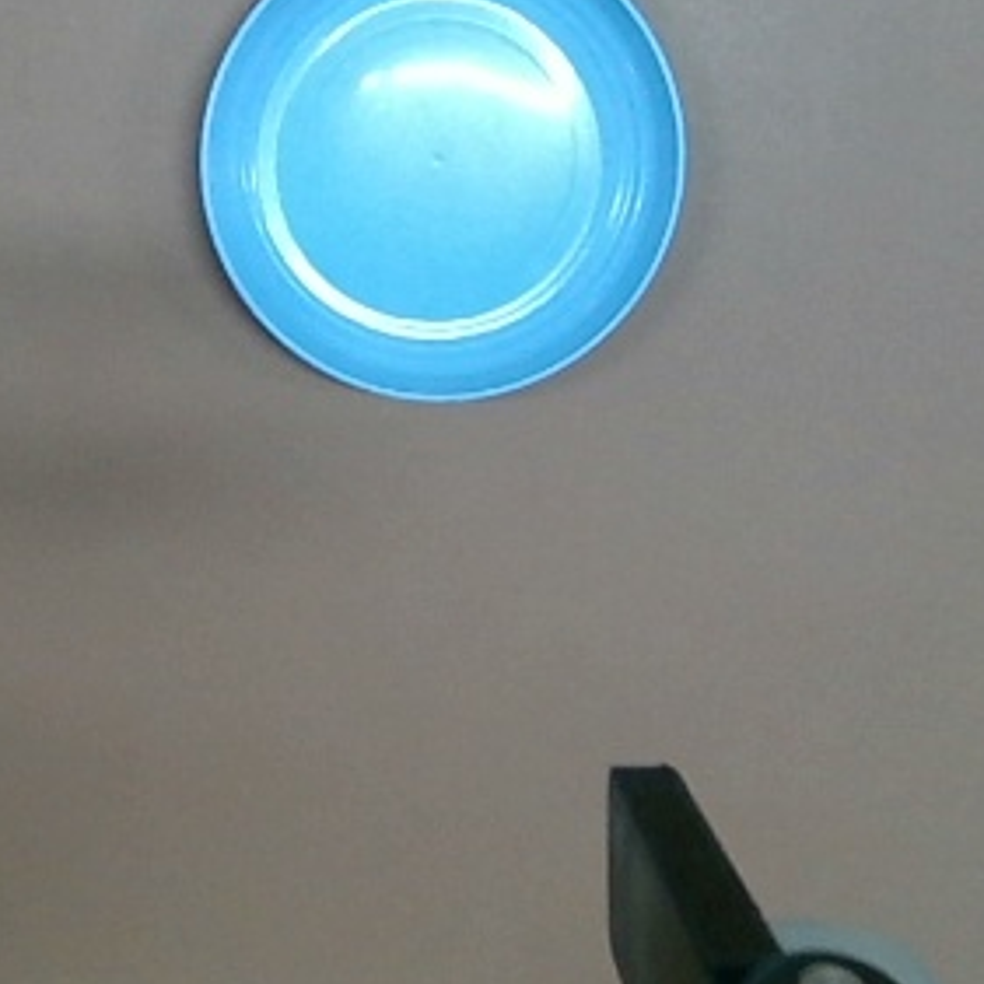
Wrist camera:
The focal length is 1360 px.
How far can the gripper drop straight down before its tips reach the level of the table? 0.424 m
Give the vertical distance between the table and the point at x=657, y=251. 0.023 m
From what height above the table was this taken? 0.578 m
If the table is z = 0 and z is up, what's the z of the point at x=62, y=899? 0.000 m
